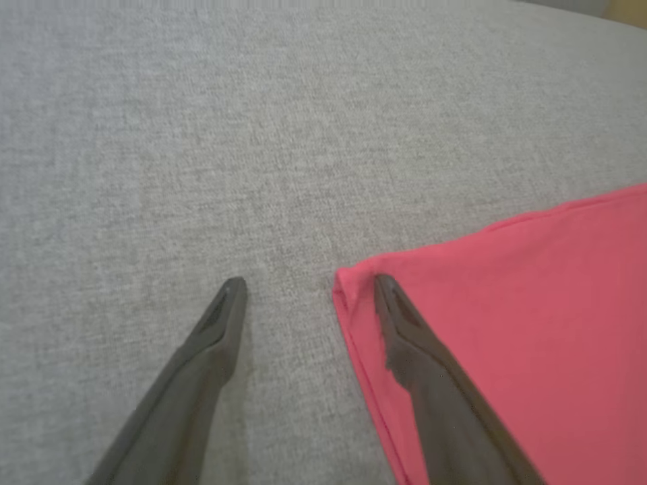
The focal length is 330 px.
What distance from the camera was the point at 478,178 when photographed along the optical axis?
0.471 ft

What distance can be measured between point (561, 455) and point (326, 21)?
197 mm

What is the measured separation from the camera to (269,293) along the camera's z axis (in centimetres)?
10.3

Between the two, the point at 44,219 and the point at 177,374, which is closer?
the point at 177,374

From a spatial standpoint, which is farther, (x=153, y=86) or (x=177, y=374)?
(x=153, y=86)

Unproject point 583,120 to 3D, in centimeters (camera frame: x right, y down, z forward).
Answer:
(14.0, -6.6, 18.2)

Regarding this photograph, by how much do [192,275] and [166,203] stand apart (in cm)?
2.5

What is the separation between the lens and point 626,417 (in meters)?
0.12

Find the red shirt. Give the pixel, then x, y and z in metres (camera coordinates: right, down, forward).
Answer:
(551, 322), at (0.087, 0.031, 0.127)

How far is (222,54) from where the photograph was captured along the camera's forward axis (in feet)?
0.43

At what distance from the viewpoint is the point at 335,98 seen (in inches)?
5.40

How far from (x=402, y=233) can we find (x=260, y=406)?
0.08m

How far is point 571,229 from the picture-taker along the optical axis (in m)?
0.15

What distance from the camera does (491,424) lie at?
5.9 cm

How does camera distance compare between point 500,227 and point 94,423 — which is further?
point 500,227

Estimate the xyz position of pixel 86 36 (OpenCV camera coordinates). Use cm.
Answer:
(-8.7, -7.6, 11.7)

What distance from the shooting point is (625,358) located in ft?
0.43

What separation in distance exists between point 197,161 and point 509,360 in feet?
0.42
